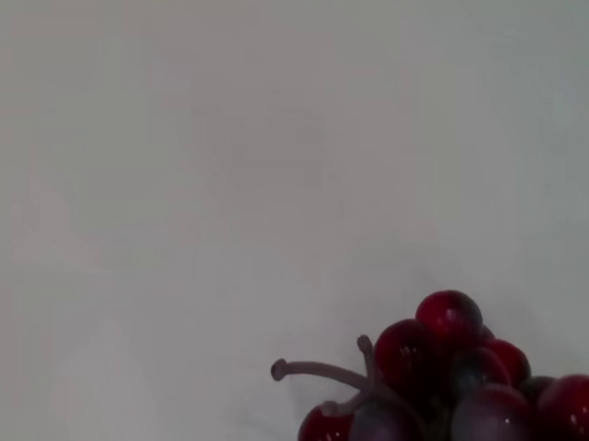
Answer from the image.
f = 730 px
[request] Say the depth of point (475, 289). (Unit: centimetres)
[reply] 24.8 centimetres.
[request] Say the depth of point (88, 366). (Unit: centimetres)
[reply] 26.8 centimetres.
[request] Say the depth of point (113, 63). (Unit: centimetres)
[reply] 31.7 centimetres.
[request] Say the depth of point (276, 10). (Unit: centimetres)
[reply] 31.1 centimetres.
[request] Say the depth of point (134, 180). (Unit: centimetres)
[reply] 29.4 centimetres.
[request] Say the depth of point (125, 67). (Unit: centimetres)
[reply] 31.5 centimetres.
